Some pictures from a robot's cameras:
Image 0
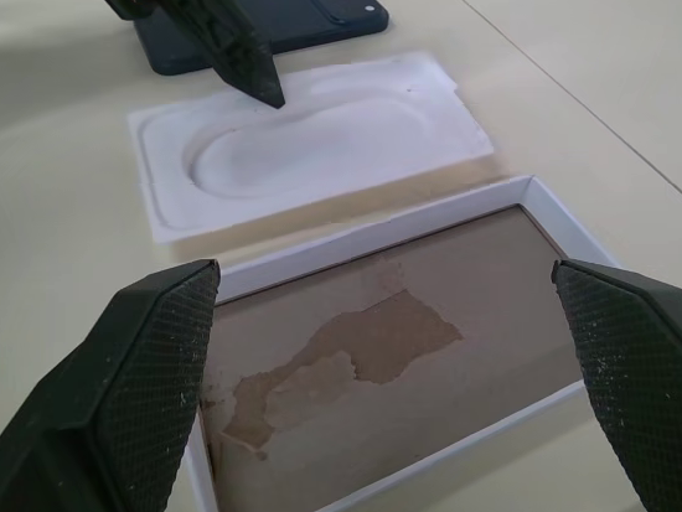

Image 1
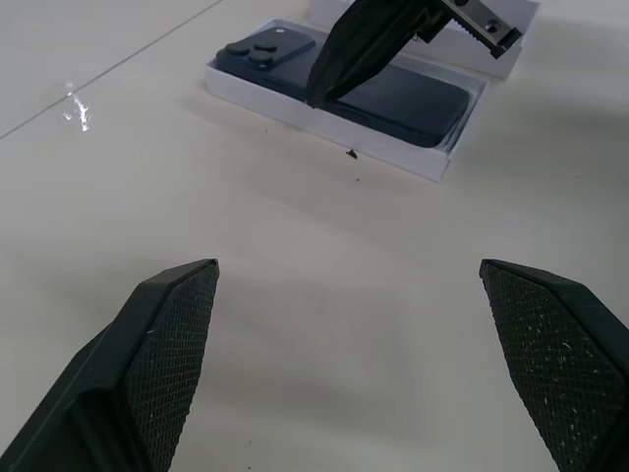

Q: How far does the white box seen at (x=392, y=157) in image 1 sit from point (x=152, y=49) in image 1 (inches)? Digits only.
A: 8.2
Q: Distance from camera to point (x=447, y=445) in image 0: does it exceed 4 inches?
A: Yes.
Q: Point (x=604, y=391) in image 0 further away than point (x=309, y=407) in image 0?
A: No.
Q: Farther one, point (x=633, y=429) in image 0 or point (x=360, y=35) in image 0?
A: point (x=360, y=35) in image 0
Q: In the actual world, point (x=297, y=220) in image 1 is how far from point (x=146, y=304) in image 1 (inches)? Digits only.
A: 5.4
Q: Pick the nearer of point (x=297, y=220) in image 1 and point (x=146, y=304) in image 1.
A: point (x=146, y=304) in image 1
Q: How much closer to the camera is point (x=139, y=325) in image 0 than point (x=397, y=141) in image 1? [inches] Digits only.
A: 6.0
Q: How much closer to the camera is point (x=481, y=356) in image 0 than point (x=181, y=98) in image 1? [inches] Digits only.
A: 2.6
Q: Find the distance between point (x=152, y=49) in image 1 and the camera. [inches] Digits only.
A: 11.7
